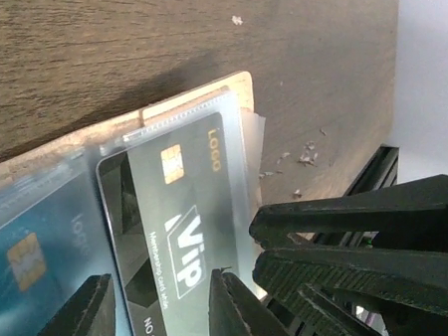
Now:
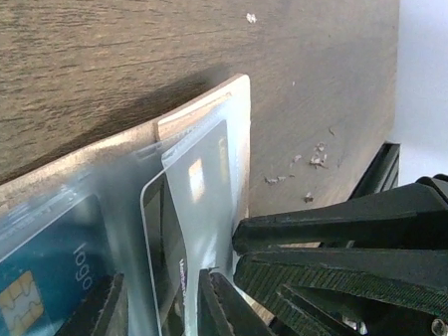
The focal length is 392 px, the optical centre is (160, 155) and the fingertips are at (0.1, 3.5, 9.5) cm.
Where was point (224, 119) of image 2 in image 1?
[216, 112]
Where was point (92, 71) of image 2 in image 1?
[79, 65]
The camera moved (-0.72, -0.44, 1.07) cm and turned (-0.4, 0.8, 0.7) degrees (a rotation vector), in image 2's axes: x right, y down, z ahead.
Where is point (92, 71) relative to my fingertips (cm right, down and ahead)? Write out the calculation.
Same point in image 1: (79, 65)
Lens distortion: small
Corrected for the turn = (79, 65) rotated by (0.4, -0.8, -0.7) degrees = (72, 63)
Shift in x = 72 − 92 = -20 px
Pixels from centre = 72 − 160 = -88 px
Depth = (focal length × move right − pixels from centre × move ahead) / shift = (392 × (-0.72) − (-88) × 1.07) / (-20) = (-282.24 − (-94.16)) / (-20) = -188.08 / (-20) = 9.4 cm
Right of the camera = (x − centre x) × depth / focal length = (92 − 160) × 9.4 / 392 = -1.6 cm
Down from the camera = (y − centre y) × depth / focal length = (71 − 155) × 9.4 / 392 = -2.0 cm
From the fingertips = (right, down, depth) − fingertips = (-1.6, -2.0, 9.4) − (0.1, 3.5, 9.5) = (-1.7, -5.5, -0.1) cm
Is that point where the fingertips would close? no
